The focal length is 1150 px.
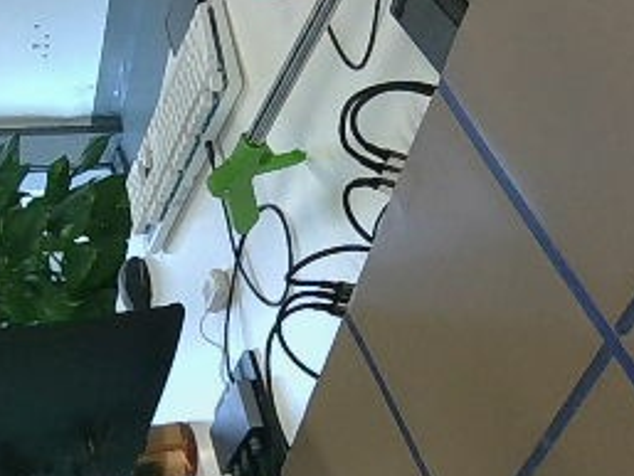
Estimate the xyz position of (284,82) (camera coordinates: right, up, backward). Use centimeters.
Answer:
(-2.9, 14.1, -104.4)

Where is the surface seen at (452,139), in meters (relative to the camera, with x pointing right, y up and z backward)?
(0.092, 0.067, -0.794)

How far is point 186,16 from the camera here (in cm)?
146.8

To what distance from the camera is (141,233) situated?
169.3cm

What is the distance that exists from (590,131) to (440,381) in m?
0.245

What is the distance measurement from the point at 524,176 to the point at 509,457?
0.186m

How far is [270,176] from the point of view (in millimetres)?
1262

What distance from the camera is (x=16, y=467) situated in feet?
4.035

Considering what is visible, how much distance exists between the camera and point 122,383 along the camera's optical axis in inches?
46.86

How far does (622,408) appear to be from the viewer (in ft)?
2.143

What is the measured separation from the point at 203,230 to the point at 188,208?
0.062m

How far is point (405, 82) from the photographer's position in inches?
35.06

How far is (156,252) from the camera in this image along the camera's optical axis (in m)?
1.664

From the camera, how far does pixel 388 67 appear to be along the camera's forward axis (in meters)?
0.997

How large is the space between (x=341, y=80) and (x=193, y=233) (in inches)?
19.32

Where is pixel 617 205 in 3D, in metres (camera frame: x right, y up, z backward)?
(0.166, 0.018, -0.646)

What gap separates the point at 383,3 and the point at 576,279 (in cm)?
39.7
